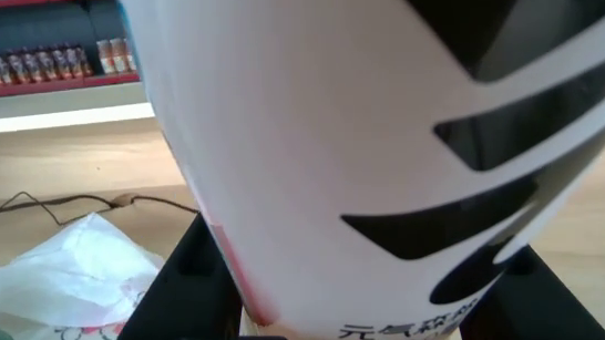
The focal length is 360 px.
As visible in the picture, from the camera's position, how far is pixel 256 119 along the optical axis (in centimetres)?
4.4

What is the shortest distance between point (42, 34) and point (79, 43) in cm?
17.4

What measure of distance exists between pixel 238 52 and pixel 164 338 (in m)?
0.06

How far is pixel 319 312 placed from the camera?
0.225ft

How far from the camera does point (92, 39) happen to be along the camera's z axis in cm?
194.2

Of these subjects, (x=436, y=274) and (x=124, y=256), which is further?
(x=124, y=256)

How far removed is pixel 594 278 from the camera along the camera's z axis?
329 mm

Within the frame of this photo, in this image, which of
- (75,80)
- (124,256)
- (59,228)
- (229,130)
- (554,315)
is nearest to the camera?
(229,130)

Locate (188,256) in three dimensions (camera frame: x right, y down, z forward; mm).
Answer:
(-26, 20, 85)

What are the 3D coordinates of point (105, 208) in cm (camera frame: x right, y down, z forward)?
(-30.2, 6.0, 56.9)

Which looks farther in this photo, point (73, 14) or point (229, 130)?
point (73, 14)

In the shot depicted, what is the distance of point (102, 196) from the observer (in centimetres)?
60.8

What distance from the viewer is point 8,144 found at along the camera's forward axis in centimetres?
59.4

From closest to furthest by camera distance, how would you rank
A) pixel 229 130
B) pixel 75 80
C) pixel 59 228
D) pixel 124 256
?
pixel 229 130
pixel 124 256
pixel 59 228
pixel 75 80

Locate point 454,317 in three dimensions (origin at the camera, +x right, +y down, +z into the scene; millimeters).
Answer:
(32, 31, 75)

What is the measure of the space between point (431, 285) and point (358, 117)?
0.04 metres

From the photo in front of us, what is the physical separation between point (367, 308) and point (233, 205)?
3.2 cm

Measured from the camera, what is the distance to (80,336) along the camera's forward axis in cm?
35.1

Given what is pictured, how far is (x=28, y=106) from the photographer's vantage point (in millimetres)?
532

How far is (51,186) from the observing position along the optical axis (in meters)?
0.63
